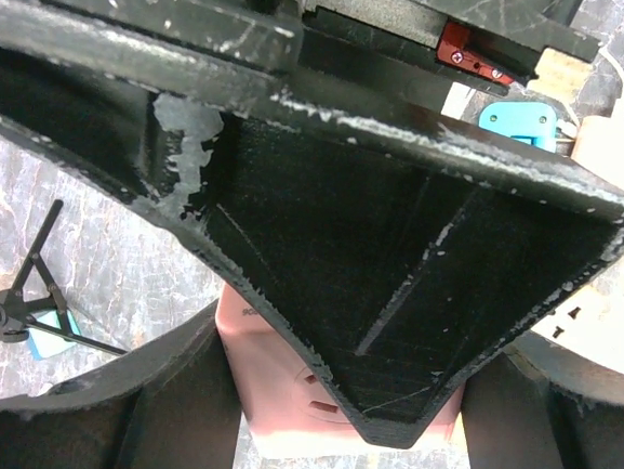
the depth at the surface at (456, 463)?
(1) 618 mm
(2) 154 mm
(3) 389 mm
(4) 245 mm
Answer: (3) 389 mm
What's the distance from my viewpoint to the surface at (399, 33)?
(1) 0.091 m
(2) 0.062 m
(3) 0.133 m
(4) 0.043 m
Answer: (1) 0.091 m
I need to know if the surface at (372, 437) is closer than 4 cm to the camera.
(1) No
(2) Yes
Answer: (1) No
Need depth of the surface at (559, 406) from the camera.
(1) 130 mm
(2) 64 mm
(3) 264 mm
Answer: (2) 64 mm
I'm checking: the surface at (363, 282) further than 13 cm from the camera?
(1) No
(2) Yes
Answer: (1) No
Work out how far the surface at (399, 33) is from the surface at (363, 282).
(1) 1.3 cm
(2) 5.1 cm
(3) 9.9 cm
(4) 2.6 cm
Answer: (2) 5.1 cm
